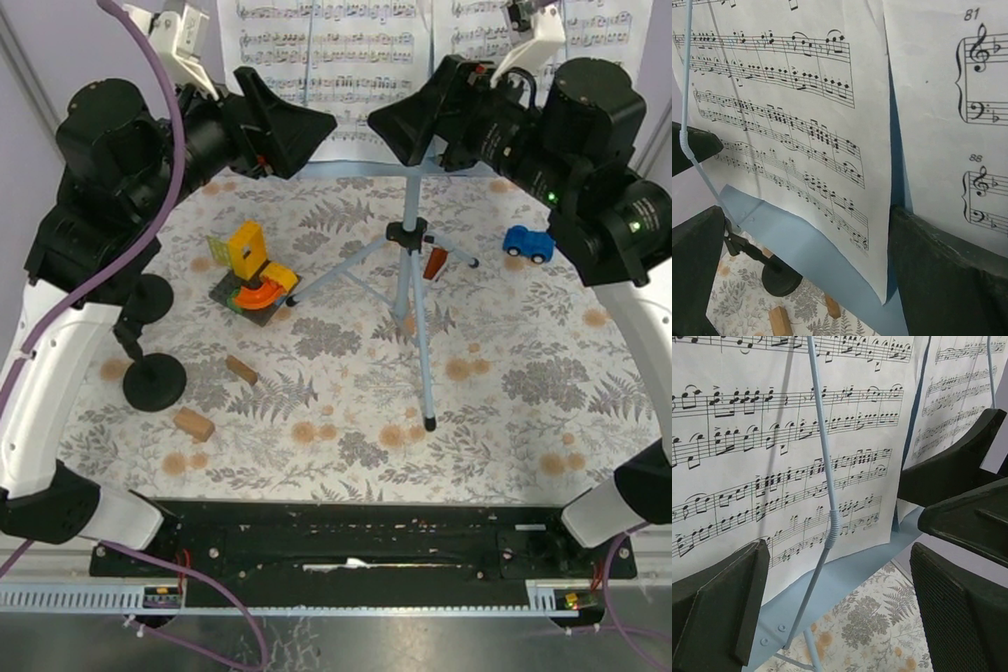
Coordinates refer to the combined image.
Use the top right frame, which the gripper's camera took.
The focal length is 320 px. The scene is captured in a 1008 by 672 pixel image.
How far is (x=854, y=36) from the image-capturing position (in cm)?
10.8

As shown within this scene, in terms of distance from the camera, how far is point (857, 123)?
0.424ft

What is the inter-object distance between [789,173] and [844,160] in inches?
2.56

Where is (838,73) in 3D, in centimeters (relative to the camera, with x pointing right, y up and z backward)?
(-0.1, 3.6, -12.3)

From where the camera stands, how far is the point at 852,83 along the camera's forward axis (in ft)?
0.394

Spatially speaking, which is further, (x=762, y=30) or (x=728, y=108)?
(x=728, y=108)

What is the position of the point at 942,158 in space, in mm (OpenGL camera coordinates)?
(32, 3, -106)

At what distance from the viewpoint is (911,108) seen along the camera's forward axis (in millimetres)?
105

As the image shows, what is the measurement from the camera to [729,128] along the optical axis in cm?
22.7

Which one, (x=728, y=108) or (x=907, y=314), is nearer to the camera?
(x=907, y=314)

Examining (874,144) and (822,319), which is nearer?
(874,144)

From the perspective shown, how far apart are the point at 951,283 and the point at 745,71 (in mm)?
147

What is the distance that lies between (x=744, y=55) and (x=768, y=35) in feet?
0.096

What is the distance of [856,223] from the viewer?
16.7 centimetres

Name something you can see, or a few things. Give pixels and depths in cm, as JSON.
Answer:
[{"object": "pages", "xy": [785, 100], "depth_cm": 16.1}]

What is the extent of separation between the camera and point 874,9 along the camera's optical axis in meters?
0.097

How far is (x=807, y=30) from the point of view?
0.124 m

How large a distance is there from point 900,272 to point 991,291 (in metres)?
0.063
